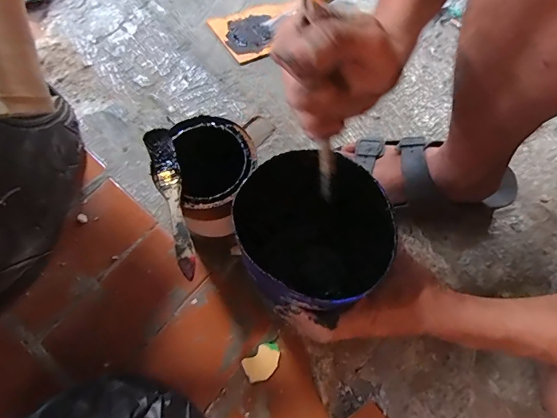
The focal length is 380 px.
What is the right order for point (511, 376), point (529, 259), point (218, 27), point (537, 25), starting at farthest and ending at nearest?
point (218, 27) > point (529, 259) > point (511, 376) > point (537, 25)

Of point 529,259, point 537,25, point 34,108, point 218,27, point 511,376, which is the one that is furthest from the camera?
point 218,27

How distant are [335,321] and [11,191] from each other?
375mm

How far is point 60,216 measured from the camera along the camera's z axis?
50.1 cm

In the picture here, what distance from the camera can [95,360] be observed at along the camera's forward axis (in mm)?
448

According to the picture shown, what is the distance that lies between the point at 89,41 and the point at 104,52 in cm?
3.8

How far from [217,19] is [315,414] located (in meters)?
0.625

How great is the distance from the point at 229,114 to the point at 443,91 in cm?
35.7

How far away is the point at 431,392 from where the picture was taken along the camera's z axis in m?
0.436

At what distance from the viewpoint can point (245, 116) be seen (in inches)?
22.92

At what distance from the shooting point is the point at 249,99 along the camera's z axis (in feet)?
1.963

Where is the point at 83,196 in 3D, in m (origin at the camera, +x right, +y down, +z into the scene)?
(-0.272, -0.018, 0.529)

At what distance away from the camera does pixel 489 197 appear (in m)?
0.500

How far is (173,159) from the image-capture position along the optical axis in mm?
387

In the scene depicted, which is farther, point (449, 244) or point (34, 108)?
point (449, 244)

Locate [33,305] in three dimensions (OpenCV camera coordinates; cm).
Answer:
(-30.3, 12.0, 47.2)

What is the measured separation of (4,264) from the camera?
0.437 meters

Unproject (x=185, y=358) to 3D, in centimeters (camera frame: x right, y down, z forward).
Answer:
(-11.1, 17.8, 45.2)

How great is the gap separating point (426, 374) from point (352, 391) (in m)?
0.087

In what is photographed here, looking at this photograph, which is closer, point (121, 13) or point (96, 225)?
point (96, 225)

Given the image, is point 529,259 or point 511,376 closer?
point 511,376

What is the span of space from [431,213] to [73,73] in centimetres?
59.7

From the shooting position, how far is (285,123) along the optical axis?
1.896 ft
